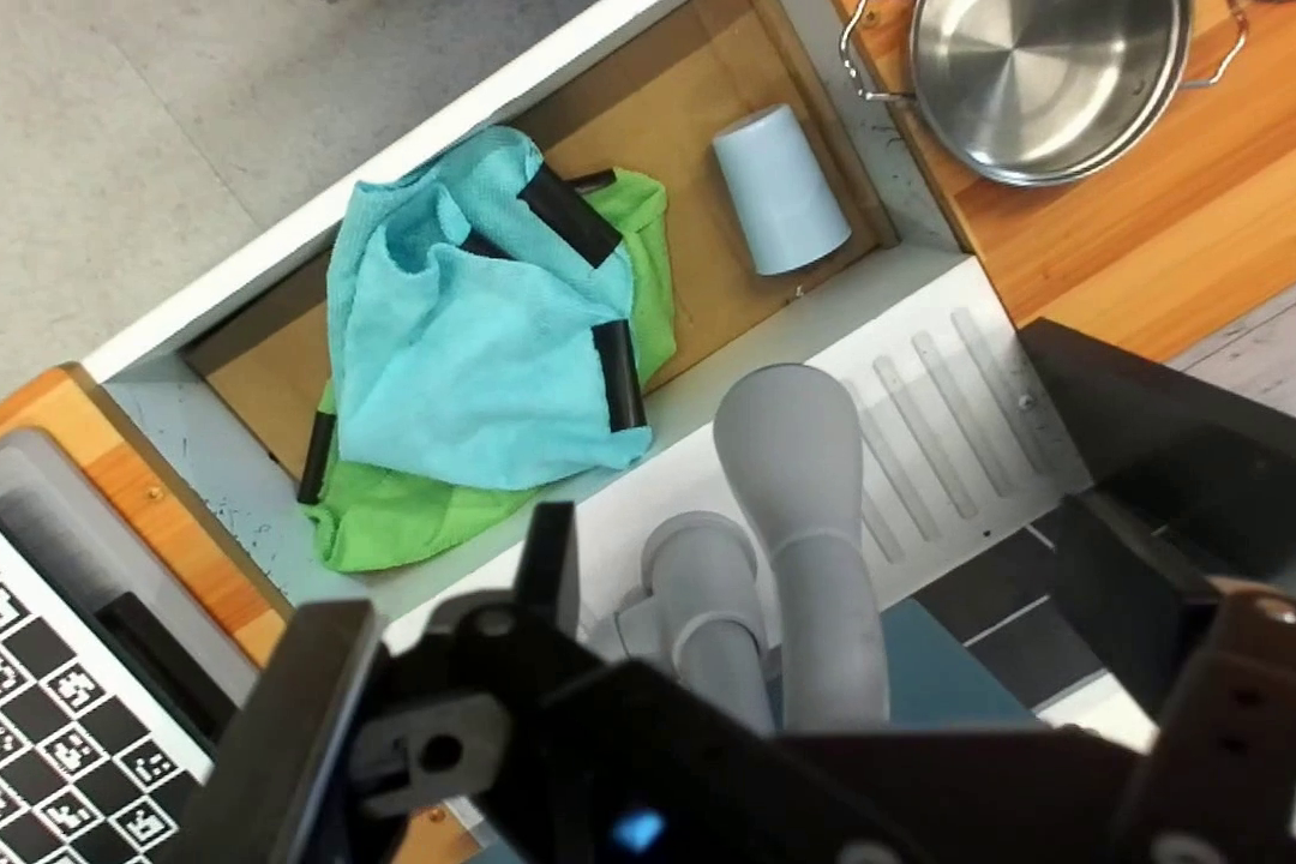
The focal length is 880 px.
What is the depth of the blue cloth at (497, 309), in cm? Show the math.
True size ~ 14.0 cm
Edges: (329, 328), (633, 294)
Size in the image = sqrt((633 - 329)**2 + (328 - 294)**2) = 306 px
Depth = focal length * true size / size in the image = 880 * 14.0 / 306 = 40.3 cm
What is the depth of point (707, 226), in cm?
42.9
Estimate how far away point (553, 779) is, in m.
0.095
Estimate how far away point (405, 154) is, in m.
0.342
